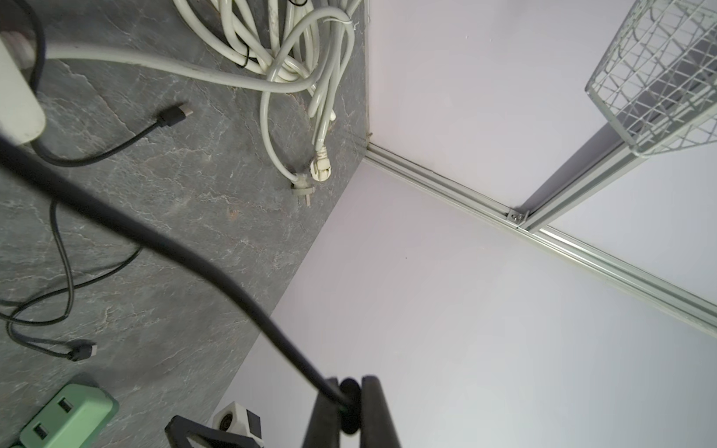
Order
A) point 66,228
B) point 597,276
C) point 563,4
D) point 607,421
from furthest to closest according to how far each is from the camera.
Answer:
point 597,276 > point 607,421 > point 563,4 > point 66,228

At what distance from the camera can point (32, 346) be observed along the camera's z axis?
0.17 metres

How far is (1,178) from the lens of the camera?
0.435 ft

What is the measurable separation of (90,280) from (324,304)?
0.50 metres

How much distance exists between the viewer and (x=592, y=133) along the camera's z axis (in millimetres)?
443

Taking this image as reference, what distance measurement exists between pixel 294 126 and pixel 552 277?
2.034 ft

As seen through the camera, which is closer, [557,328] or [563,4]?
[563,4]

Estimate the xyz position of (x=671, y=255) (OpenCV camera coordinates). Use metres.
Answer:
(0.547, 0.052, 0.552)

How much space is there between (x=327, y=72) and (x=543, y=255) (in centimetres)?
63.6

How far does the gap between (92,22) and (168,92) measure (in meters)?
0.05

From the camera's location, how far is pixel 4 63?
10.1cm

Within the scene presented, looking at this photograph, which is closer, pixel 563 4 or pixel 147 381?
pixel 147 381

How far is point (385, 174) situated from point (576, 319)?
49.8 cm

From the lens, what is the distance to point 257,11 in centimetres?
22.3

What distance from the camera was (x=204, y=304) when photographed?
1.128 feet

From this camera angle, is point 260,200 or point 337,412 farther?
point 260,200

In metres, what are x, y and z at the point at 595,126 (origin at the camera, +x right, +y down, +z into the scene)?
(0.327, -0.127, 0.432)

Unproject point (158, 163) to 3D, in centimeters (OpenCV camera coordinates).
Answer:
(-14.8, -4.1, 20.7)

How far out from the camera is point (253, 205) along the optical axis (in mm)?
347

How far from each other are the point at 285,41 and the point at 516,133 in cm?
41.9

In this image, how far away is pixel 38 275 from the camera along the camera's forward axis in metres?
0.17

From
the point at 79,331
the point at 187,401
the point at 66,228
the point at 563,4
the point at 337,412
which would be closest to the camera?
the point at 337,412

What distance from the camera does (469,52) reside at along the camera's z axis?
424 millimetres
